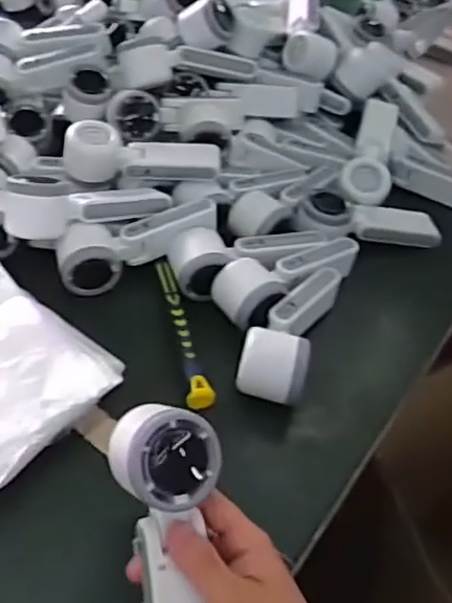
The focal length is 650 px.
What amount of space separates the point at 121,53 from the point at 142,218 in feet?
0.798

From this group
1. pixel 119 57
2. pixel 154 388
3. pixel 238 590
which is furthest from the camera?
pixel 119 57

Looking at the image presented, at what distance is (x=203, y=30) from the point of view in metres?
0.745

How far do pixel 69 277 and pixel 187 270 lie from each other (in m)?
0.114

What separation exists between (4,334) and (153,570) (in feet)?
0.719

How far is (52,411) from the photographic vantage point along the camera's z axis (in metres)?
0.496

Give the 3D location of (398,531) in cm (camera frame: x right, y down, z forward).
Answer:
(17.3, 22.9, 70.6)

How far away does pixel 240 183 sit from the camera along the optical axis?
0.747 m

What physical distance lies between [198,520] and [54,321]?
0.227 m

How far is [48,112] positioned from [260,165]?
0.897 ft

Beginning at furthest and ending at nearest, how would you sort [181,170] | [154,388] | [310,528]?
[181,170]
[154,388]
[310,528]

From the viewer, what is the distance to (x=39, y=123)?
2.481ft

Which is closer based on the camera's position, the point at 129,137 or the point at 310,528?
the point at 310,528

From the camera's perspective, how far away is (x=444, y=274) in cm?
73.4

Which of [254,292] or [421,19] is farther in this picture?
[421,19]

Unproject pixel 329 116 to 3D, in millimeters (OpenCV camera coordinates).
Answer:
(141, -252, 876)

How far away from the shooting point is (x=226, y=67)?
0.777m

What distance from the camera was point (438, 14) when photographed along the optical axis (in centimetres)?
98.7

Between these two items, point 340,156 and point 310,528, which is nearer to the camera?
point 310,528

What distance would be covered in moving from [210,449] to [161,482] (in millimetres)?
36

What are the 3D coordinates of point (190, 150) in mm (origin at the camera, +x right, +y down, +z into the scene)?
(-39, -167, 706)

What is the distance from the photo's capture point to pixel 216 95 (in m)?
0.783

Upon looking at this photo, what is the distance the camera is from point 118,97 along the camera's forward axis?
0.732m
